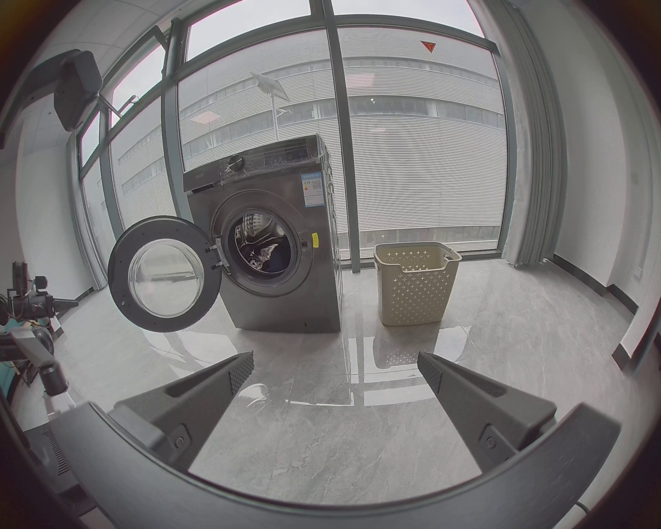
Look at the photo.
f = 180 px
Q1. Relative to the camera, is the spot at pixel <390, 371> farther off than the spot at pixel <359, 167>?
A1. No

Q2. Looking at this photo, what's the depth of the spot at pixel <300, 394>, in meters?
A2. 0.569m

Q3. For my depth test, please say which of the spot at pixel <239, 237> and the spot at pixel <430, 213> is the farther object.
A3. The spot at pixel <430, 213>

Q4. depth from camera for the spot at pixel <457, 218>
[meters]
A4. 1.295m

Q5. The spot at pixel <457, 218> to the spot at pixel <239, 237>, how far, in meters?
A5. 1.590m

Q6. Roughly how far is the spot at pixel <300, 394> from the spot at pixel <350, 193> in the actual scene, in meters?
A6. 1.142m

